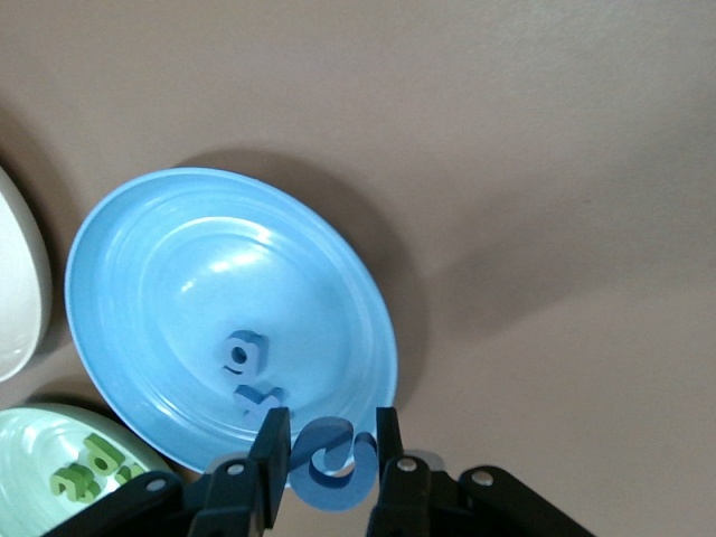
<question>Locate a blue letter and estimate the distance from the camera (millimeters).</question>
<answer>[332, 465], 153 mm</answer>
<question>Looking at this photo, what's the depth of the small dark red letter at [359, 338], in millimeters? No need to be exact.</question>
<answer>There isn't a small dark red letter in this view.</answer>
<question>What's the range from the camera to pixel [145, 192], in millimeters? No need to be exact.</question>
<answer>I'd say 221 mm.</answer>
